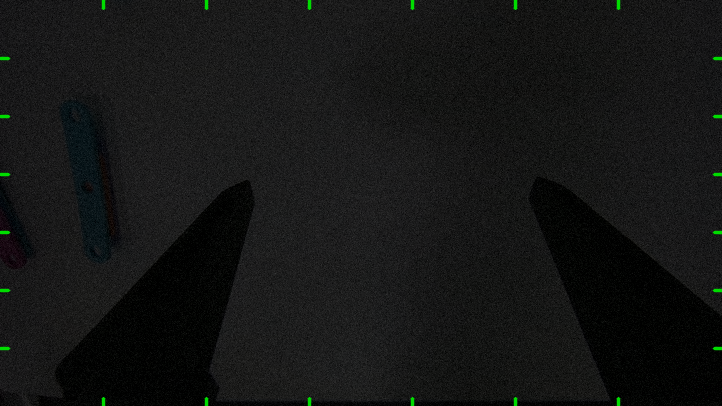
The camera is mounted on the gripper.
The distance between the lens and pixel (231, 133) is 0.240 m.
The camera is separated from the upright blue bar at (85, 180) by 0.256 m.
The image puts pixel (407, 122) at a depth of 0.222 m.
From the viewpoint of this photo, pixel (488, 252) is 0.239 m away.
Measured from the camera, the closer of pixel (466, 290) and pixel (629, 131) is pixel (629, 131).
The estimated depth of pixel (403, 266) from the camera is 0.251 m.
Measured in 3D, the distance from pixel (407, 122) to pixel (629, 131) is 0.125 m.
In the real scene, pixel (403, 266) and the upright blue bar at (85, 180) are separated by 0.230 m, point to point.
